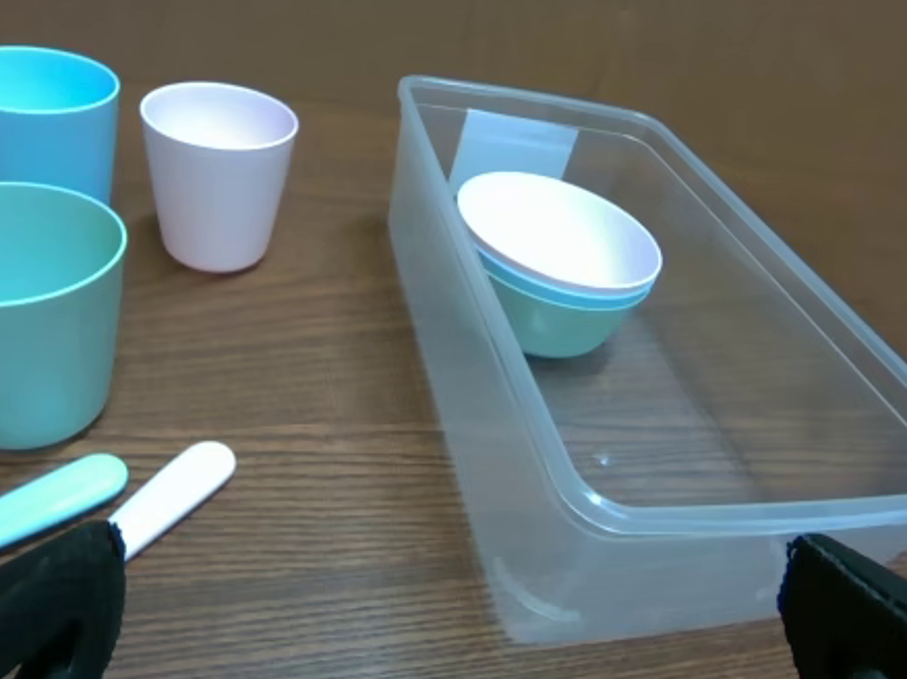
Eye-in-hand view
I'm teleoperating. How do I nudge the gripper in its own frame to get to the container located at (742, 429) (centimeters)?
right by 15.4 cm, down by 14.1 cm and forward by 22.9 cm
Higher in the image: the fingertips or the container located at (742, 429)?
the container located at (742, 429)
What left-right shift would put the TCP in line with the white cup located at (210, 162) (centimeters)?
left by 11.7 cm
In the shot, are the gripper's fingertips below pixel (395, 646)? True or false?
false
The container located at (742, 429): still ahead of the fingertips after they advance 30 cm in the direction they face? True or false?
false
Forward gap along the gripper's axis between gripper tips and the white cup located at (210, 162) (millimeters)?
246 mm
